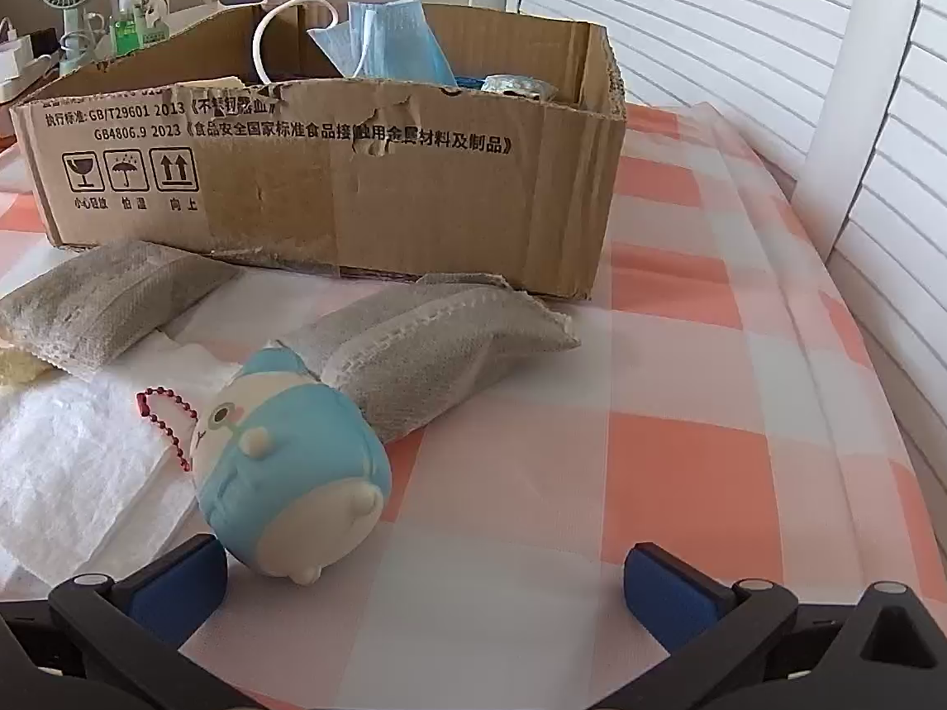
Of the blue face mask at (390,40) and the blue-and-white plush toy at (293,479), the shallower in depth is the blue-and-white plush toy.
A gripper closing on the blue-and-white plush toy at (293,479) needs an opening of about 5 cm.
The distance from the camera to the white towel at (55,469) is 16 cm.
